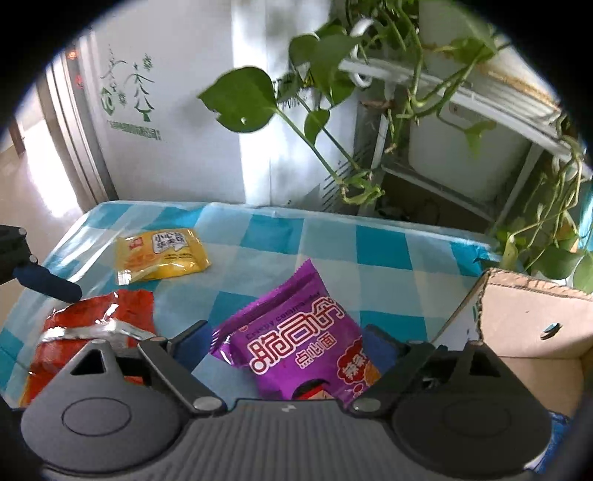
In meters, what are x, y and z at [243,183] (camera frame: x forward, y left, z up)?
(0.281, 0.047, 0.073)

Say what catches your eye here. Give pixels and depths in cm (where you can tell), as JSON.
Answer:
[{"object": "purple snack packet", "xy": [297, 340], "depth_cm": 14.6}, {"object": "open cardboard box", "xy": [526, 326]}, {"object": "white appliance", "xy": [178, 122], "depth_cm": 27.8}]

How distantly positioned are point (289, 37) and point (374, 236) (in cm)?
22.4

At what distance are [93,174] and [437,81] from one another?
774 millimetres

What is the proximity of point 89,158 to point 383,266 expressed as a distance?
2.407ft

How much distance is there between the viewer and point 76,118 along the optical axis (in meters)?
0.47

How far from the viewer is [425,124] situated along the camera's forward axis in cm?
38.1

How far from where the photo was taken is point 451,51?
142 mm

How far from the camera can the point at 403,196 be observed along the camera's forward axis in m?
0.64

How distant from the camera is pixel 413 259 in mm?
252

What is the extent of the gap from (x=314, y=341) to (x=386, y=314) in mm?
87

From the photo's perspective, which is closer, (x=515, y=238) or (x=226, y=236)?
(x=515, y=238)

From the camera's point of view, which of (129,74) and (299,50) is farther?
(129,74)

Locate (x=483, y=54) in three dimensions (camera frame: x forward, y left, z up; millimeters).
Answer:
(120, -141, 143)

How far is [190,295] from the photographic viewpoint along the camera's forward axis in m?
0.21

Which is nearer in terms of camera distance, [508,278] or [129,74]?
[508,278]

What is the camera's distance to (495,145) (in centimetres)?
31.1

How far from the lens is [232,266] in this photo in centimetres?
23.6
